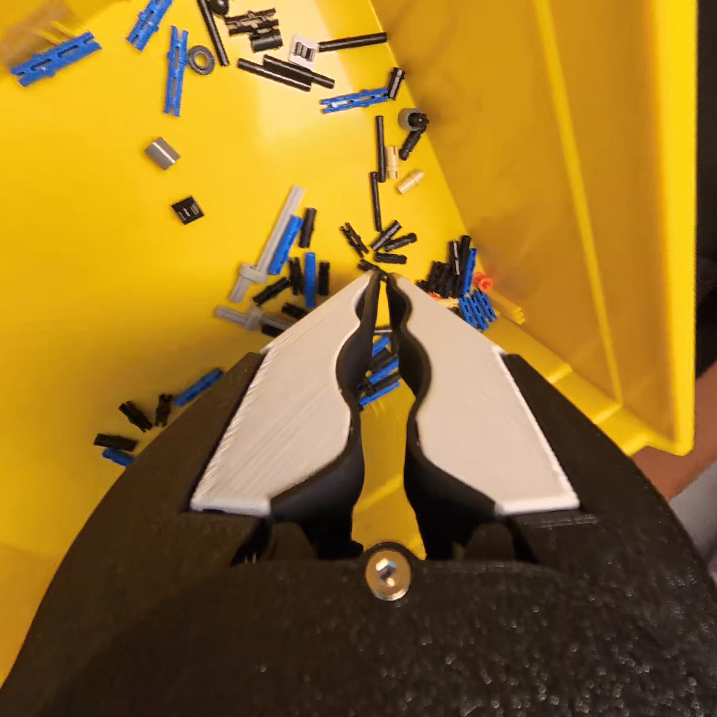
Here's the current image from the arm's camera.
Measured from the camera, pixel [279, 256] is 5.9 in away.
Comparing pixel [648, 43] with pixel [445, 116], the object at greater depth is pixel [445, 116].
Along the camera's viewing axis, pixel [325, 343] is 4.0 in out.
As the crow flies, pixel [143, 163] to pixel [445, 116] is 4.0 in.
When pixel [497, 192] and pixel [677, 191] are compared by camera distance, the farther is pixel [497, 192].
